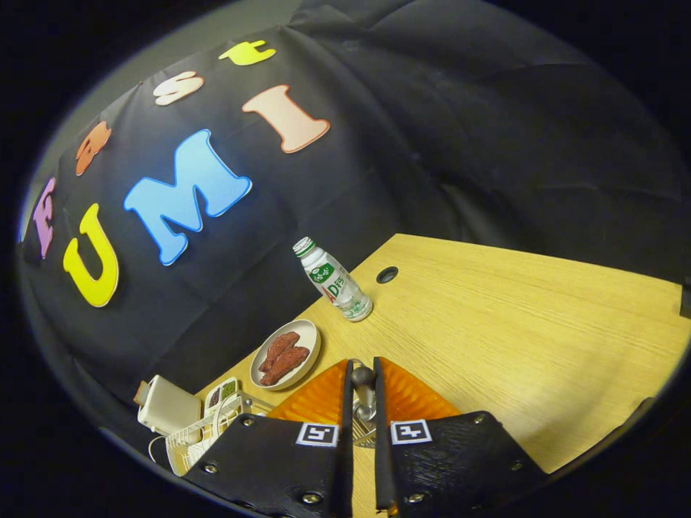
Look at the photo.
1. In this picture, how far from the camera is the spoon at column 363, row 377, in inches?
roughly 4.3 inches
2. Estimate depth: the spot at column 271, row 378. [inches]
roughly 15.2 inches
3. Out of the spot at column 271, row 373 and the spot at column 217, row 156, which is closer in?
the spot at column 271, row 373
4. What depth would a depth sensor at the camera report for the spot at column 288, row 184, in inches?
roughly 23.7 inches
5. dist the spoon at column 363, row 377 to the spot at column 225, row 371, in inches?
roughly 27.5 inches
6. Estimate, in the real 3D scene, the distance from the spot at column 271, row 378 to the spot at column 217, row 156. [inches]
roughly 25.3 inches
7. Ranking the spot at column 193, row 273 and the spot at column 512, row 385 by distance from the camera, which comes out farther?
the spot at column 193, row 273
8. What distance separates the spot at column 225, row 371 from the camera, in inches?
roughly 23.2 inches
